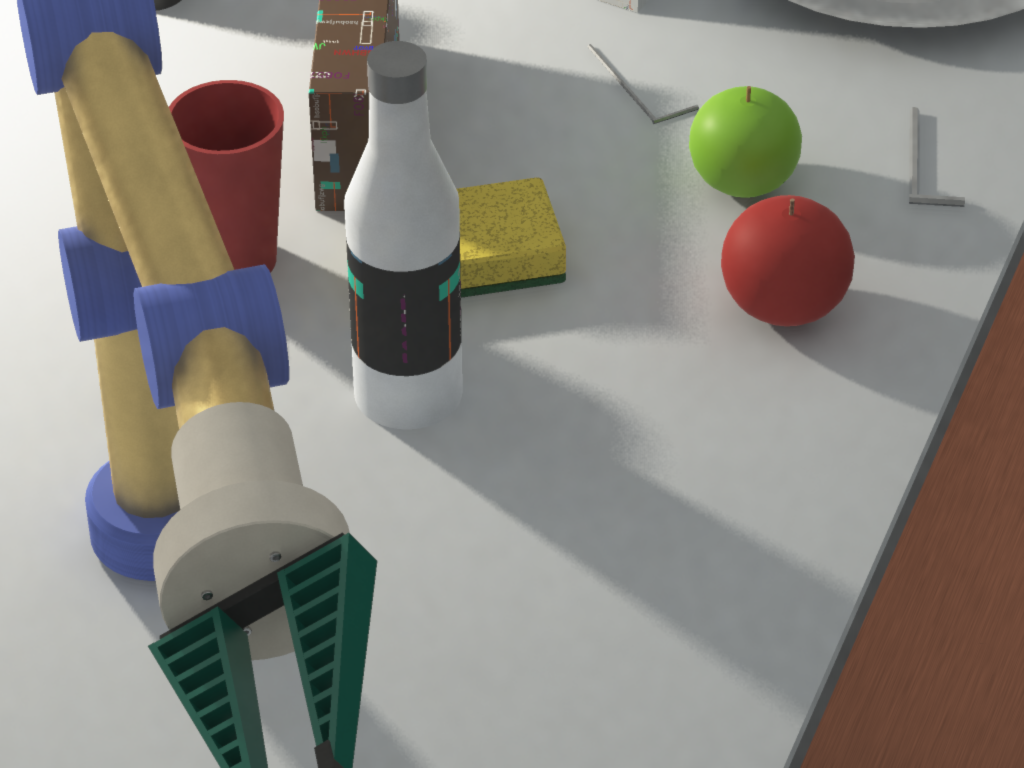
Query: What depth would a depth sensor at the camera report for the bottle at [403, 254]?
Result: Around 5.3 ft.
Query: From where the camera is, is the spot at pixel [310, 677] the more distant one compared to the box at [343, 90]?
Result: No.
Query: what is distance of the hex key at [636, 98] to the camera
Result: Around 6.3 ft.
Query: Is it the cup at [236, 162] or the spot at pixel [233, 462] that's farther from the camera?
Result: The cup at [236, 162].
Query: How distant is the bottle at [403, 254] from the hex key at [636, 98]?
Result: Around 1.1 ft.
Query: Give the depth of the spot at pixel [239, 130] relative to the camera.
Result: Around 5.9 ft.
Query: Estimate the distance from the camera to the spot at pixel [68, 553].
Result: Around 5.4 ft.
